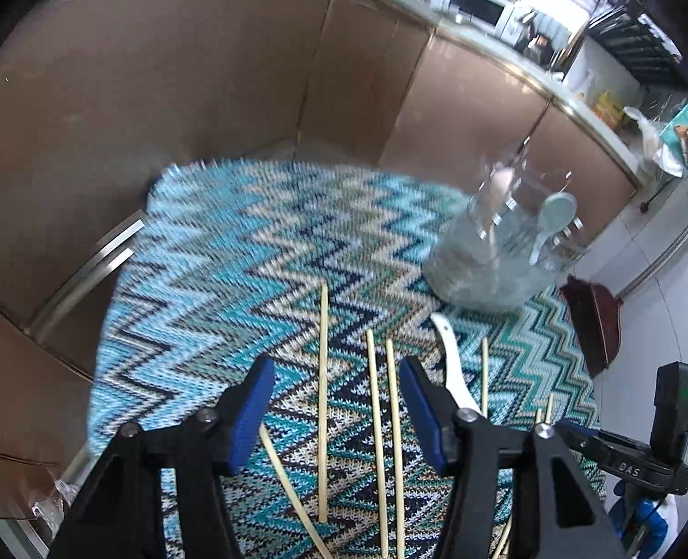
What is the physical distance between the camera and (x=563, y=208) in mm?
212

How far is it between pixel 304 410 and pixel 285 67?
1.483 feet

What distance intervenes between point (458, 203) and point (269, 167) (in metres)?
0.279

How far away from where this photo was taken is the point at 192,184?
0.278 metres

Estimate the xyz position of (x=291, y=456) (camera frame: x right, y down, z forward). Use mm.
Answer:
(-36, 122, 162)

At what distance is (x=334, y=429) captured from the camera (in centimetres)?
18.1

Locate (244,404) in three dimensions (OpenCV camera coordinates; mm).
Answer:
(-32, 41, 80)

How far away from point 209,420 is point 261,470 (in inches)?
4.77

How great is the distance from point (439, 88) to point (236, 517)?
111.0 centimetres

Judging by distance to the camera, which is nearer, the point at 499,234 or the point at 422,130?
the point at 499,234

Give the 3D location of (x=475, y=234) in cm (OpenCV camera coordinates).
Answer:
(11.0, -3.9, 21.2)

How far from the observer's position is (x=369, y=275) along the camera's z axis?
10.60 inches

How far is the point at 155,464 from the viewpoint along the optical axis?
0.056 metres

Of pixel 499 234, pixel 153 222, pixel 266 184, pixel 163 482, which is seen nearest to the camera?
pixel 163 482

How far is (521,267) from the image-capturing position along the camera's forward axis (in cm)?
21.1

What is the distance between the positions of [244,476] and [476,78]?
107.6 centimetres

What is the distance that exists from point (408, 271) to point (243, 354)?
18.2 cm

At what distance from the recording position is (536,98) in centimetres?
58.4

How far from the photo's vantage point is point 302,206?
0.299 metres

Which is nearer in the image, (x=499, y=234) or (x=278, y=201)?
(x=499, y=234)

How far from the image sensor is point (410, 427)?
195 mm

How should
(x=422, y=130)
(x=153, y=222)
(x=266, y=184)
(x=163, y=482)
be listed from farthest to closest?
(x=422, y=130) → (x=266, y=184) → (x=153, y=222) → (x=163, y=482)

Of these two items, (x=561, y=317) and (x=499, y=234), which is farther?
(x=561, y=317)
